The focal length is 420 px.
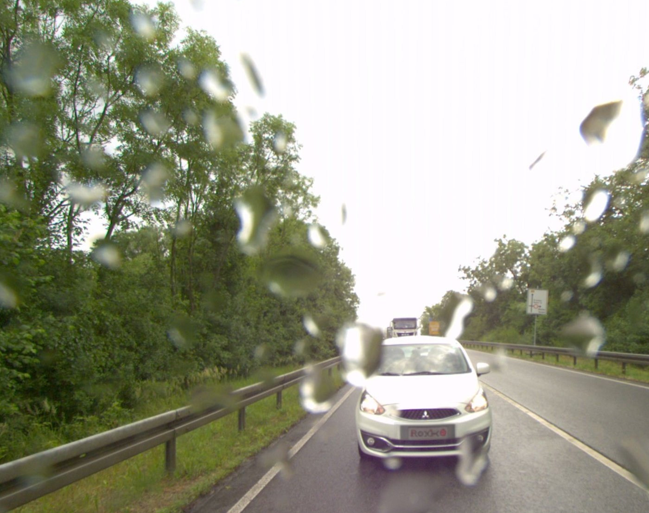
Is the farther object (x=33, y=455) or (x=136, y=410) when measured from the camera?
(x=136, y=410)

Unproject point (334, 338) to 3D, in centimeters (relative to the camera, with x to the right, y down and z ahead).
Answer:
(91, 603, 3091)

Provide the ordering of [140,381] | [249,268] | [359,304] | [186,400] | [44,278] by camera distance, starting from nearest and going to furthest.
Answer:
[44,278], [140,381], [186,400], [249,268], [359,304]

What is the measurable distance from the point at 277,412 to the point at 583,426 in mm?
5754

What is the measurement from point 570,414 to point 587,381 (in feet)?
18.0

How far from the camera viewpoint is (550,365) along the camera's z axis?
17.0 m

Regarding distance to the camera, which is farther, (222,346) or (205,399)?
(222,346)

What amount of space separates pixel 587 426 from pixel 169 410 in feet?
28.2

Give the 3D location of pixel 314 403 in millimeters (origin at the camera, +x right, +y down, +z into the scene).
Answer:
(-216, 3381, 9517)

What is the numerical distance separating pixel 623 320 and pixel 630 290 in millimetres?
5282

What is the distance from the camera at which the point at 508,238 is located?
46.2 metres

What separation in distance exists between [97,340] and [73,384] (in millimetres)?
2416

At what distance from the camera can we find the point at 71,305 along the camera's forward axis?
8.13 metres

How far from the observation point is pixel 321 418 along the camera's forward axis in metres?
8.18

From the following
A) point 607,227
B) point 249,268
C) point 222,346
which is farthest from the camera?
point 607,227

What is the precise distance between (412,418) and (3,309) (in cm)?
575

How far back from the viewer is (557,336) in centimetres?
2523

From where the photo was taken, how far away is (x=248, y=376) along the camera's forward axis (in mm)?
15480

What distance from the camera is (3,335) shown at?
770 centimetres

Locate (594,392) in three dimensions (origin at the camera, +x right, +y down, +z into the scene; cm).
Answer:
(690, 337, 934)

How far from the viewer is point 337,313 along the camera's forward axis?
34953 mm

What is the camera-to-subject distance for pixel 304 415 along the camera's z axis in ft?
27.0

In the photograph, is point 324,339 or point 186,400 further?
point 324,339
